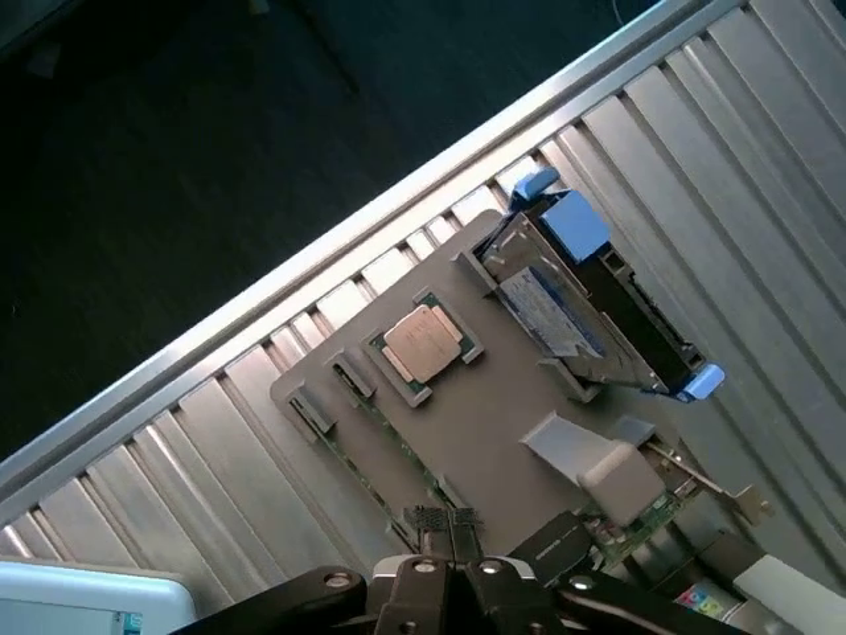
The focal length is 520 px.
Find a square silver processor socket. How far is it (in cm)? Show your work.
Location: (424, 338)
Edge pixels: (399, 363), (451, 320)
Apparent size = √((451 − 399)² + (363 − 320)²) = 67 px
Physical size ≈ 4.6 cm
Depth = focal length × physical size / apparent size = 520 × 4.6 / 67 = 35.7 cm
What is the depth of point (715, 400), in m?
0.385
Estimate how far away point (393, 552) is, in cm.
36.6
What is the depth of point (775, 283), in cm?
38.7
